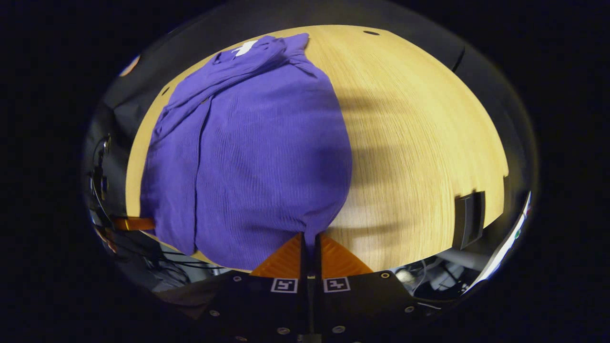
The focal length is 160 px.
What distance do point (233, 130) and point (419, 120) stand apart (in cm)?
23.4

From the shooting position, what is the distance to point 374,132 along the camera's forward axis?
0.148m

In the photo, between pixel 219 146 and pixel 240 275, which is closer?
pixel 240 275

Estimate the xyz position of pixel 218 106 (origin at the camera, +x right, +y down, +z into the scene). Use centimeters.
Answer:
(-13.2, -11.8, 18.0)

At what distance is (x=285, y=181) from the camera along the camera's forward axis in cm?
14.3

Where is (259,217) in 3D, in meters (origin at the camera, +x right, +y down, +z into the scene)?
(-0.046, 0.047, 0.141)

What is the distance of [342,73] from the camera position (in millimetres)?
175

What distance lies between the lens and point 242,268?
134 millimetres

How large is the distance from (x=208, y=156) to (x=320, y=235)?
169 mm

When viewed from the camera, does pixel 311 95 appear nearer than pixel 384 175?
No

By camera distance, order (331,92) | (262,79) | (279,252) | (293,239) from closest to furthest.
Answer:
1. (279,252)
2. (293,239)
3. (331,92)
4. (262,79)

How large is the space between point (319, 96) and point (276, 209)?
5.96 inches

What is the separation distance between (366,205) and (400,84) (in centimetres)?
20.9

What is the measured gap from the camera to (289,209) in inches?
5.42

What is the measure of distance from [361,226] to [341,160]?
0.074 meters

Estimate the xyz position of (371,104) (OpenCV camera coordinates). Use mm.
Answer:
(81, -100, 156)

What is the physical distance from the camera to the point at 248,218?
0.142 meters

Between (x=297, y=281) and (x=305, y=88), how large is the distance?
215mm

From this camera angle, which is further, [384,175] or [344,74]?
[344,74]

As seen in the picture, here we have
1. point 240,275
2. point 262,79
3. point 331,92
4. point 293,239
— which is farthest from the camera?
point 262,79

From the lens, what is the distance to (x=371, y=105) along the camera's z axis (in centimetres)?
15.5

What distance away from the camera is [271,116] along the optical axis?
16.2 cm

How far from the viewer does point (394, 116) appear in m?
0.148
